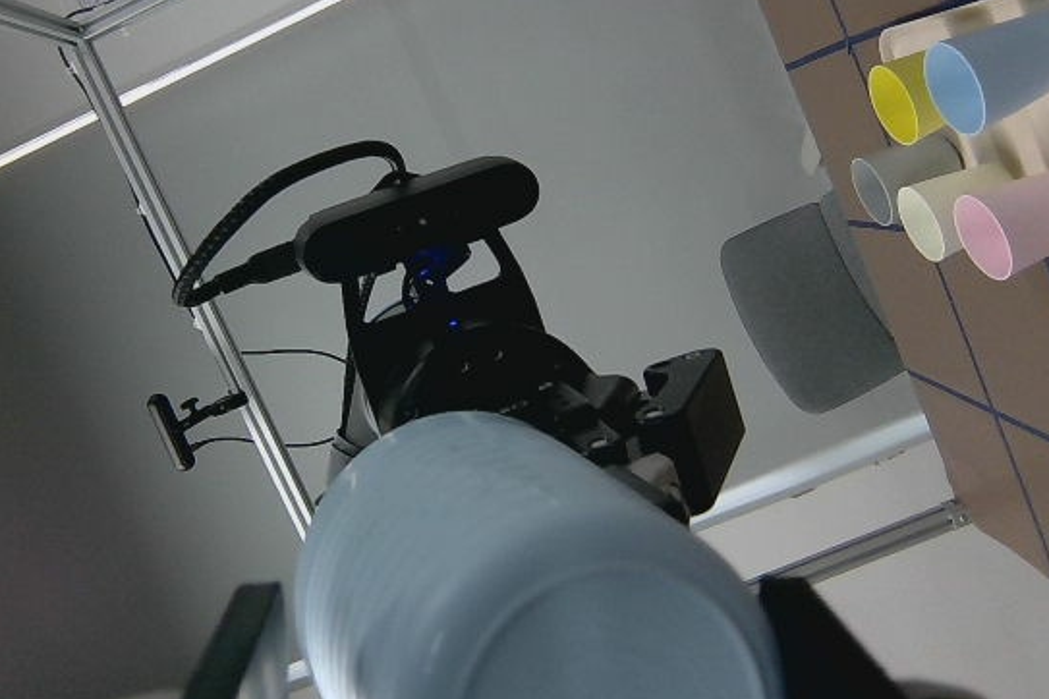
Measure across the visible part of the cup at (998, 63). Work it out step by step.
Real span: about 6.6 cm
Edges: (987, 27), (1014, 111)
Span in the image = sqrt((1014 - 987)^2 + (111 - 27)^2) = 88 px
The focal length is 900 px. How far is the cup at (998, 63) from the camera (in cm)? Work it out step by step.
Distance = focal length * real span / span in the image = 900 * 6.6 / 88 = 67.5 cm
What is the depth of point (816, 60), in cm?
114.5
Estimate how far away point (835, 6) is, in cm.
102.7
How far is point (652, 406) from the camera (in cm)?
25.3
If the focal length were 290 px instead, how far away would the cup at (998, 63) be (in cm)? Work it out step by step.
Distance = focal length * real span / span in the image = 290 * 6.6 / 88 = 21.8 cm
